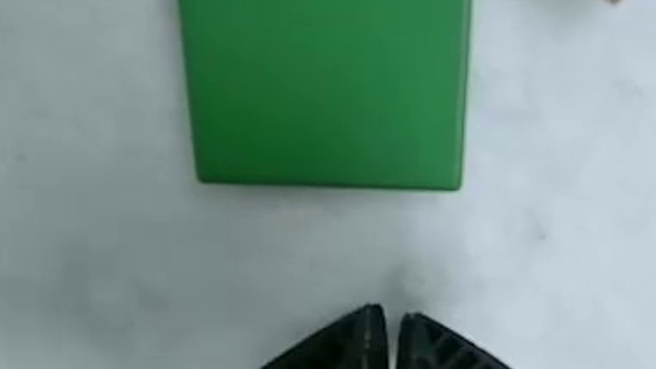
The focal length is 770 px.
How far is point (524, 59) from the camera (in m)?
0.104
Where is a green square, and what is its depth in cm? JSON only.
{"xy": [325, 6], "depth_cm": 9.5}
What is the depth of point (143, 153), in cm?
11.1
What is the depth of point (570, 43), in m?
0.103
